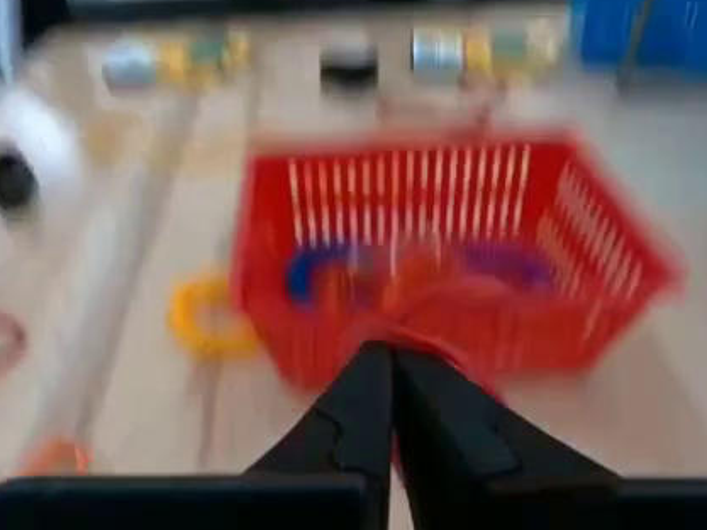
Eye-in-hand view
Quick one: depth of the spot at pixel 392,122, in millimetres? 394mm.
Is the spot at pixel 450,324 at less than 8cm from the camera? No.
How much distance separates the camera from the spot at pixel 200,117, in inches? 16.1in.
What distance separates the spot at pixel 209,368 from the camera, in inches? 9.2in.
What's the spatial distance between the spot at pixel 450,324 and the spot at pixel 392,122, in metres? 0.236m.
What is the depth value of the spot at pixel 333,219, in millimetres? 279mm.
